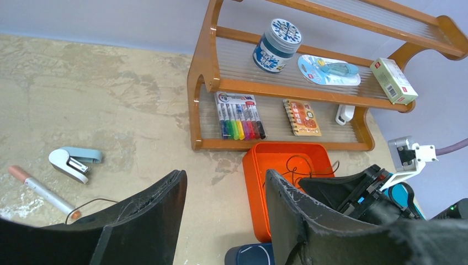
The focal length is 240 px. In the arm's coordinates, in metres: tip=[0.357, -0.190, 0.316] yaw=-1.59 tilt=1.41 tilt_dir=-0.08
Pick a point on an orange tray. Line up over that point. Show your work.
Orange tray: at (269, 154)
Going straight down, the gripper lands at: (167, 242)
Error right in the picture: about 0.194 m
Error up in the picture: about 0.192 m
Picture right, in the arm's axes = (cos(yaw), sin(yaw)) = (cos(-1.59), sin(-1.59)) = (-0.019, -1.000)
Picture up, in the arm's axes = (-sin(yaw), cos(yaw)) = (1.000, -0.019)
Move = error right * picture right + error up * picture up = 0.194 * (-0.019, -1.000) + 0.192 * (1.000, -0.019) = (0.188, -0.198) m
New position = tip + move = (0.357, -0.190) + (0.188, -0.198) = (0.545, -0.388) m
Length of the move = sqrt(0.188^2 + (-0.198)^2) = 0.273 m
Lined up to begin with (within 0.02 m)? 0.273 >= 0.02, so no
